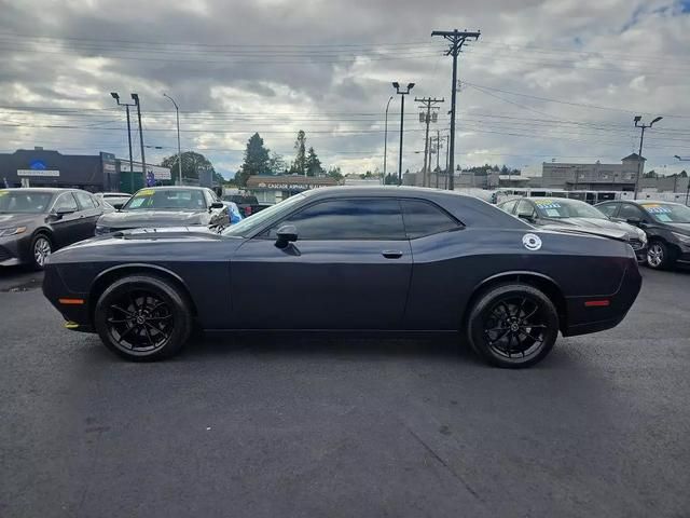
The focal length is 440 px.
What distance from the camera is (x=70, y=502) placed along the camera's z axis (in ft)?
6.82

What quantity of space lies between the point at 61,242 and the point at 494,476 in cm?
876

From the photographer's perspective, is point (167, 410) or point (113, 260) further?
point (113, 260)

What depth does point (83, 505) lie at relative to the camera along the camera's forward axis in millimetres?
2061

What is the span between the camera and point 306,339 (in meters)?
3.88

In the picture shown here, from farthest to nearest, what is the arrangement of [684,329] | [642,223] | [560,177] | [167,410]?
1. [560,177]
2. [642,223]
3. [684,329]
4. [167,410]

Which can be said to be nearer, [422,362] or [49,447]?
[49,447]

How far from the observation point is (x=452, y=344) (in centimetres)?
430

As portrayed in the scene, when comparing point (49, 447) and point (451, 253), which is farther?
point (451, 253)

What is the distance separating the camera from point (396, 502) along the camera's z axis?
212cm

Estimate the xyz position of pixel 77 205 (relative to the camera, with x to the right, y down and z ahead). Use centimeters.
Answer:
(-558, -111, 907)

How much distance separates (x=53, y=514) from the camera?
6.57 feet

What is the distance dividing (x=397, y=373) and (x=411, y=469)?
1219 millimetres

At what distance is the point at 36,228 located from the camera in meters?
7.68

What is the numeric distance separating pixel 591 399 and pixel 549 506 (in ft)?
4.61

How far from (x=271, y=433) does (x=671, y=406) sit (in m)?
2.85

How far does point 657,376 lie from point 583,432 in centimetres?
144

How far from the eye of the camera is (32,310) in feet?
17.5

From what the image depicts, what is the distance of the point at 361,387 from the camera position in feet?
10.8

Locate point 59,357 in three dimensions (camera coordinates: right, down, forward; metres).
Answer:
(-2.52, 0.87, 3.84)

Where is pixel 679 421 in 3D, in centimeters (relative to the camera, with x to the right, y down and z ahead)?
(226, 109, 293)

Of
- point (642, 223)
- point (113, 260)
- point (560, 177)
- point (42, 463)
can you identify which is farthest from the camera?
point (560, 177)

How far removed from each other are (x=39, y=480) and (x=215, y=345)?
1.93 metres
